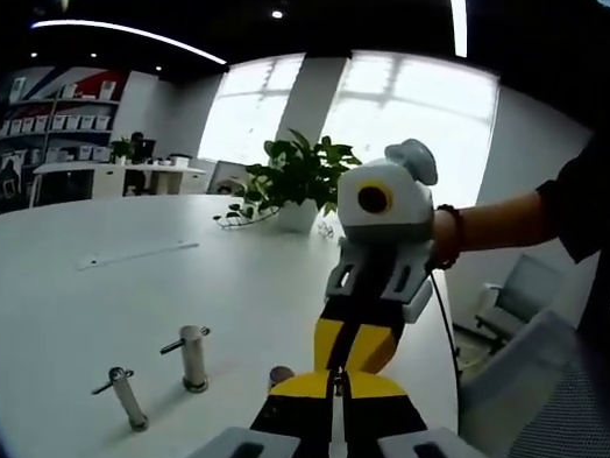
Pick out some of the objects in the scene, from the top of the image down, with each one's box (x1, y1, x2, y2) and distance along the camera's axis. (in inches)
green potted plant: [225, 129, 361, 233], 30.2 in
black bracelet: [437, 204, 463, 269], 9.9 in
gray chair: [475, 254, 562, 354], 65.8 in
metal pin: [161, 325, 211, 393], 7.0 in
brown cylindrical object: [268, 366, 295, 392], 6.5 in

